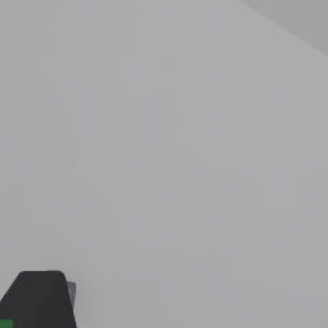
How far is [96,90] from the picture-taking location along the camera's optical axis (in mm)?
268

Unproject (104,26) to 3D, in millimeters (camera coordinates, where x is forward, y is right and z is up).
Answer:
(262, -23, 57)

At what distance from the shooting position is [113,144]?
27.1cm

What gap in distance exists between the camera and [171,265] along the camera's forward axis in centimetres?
27.5

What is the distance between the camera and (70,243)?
28.3 centimetres

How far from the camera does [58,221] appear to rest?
28.2 cm

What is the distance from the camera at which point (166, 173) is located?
0.268 m

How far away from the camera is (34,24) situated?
26.9cm

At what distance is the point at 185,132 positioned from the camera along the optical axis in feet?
0.862

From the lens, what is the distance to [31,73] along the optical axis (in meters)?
0.273
